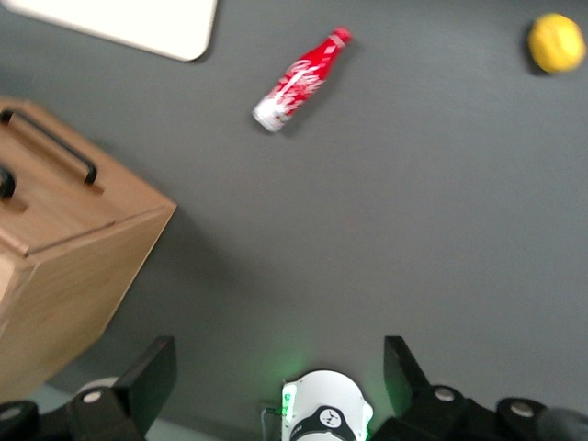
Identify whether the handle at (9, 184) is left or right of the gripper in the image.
left
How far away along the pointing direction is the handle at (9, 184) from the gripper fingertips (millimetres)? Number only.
262
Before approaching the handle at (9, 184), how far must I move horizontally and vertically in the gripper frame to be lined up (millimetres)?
left by 328 / up by 63
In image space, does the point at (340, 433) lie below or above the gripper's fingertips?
below
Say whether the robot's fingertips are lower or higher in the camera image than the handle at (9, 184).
lower
